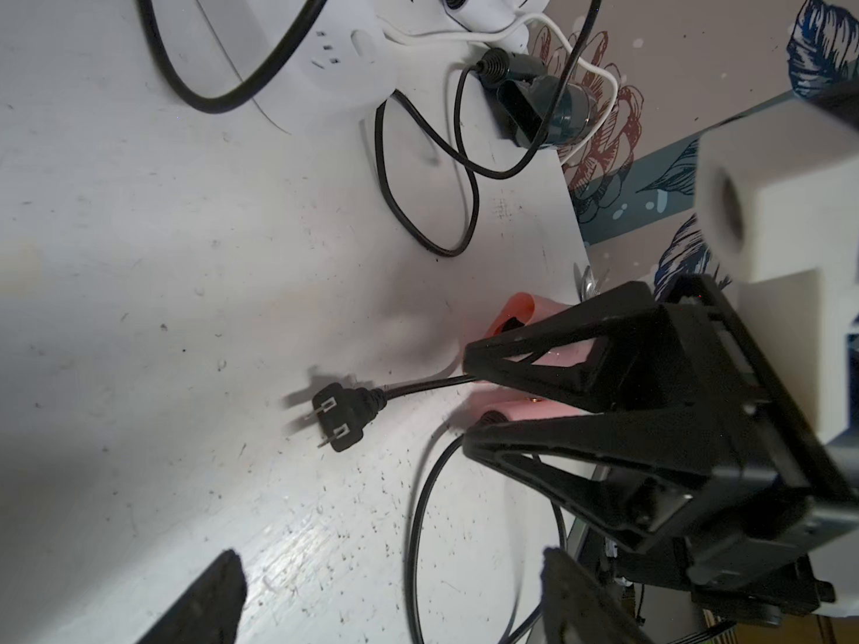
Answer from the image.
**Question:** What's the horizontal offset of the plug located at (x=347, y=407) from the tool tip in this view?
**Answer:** left 1.9 cm

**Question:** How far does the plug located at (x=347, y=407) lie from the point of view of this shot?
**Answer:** 17.9 cm

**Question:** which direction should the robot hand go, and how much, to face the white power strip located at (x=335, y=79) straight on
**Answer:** left 2.7 cm; up 10.9 cm

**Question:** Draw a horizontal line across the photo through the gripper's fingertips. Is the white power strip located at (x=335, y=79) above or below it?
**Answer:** above

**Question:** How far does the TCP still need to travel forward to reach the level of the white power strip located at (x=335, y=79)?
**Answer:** 16.8 cm

